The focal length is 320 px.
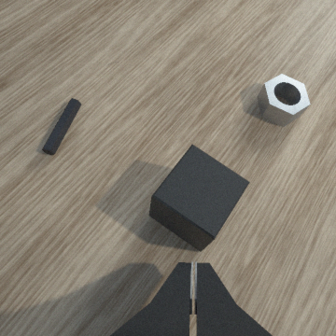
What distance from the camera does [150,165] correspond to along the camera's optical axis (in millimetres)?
211

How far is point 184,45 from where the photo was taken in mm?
258

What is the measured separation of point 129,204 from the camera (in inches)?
7.84

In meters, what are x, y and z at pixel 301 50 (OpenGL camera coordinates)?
(0.118, 0.105, -0.271)

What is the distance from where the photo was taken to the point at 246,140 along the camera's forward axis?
8.92 inches

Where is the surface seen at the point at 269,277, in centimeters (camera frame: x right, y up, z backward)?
(6.2, -6.7, -18.8)

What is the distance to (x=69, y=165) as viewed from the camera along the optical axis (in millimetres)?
206

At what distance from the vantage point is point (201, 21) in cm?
27.2

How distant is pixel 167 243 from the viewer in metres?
0.19

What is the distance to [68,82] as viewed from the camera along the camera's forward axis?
9.13 inches

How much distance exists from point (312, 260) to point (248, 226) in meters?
0.05

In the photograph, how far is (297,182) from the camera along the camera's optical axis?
21.6 centimetres

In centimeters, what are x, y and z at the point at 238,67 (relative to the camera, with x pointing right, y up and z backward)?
(5.8, 8.2, -25.5)
